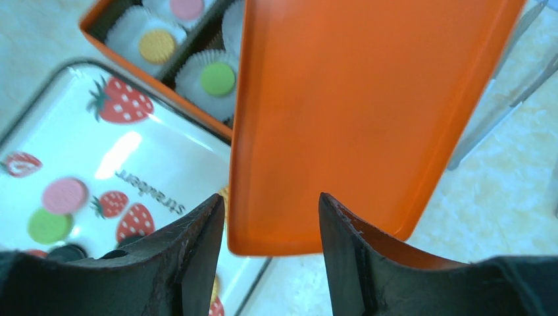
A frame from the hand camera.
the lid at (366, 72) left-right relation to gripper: right
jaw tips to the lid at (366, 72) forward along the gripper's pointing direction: 11 centimeters
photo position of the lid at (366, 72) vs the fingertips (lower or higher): higher
